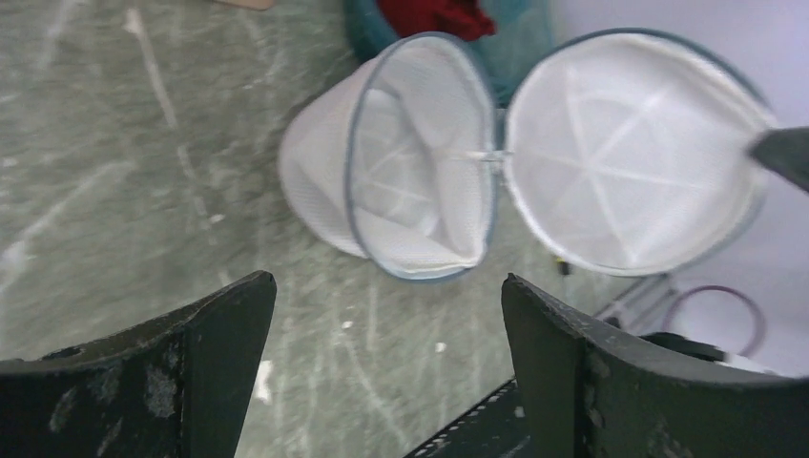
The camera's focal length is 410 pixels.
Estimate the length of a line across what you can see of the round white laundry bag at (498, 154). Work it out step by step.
Physical span ≈ 31.2 cm
Edge pixels: (279, 158), (748, 151)
Span in pixels = √((748 − 279)² + (158 − 151)²) = 469 px
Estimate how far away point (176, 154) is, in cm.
31.8
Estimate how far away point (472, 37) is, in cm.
43.2
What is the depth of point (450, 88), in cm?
31.8
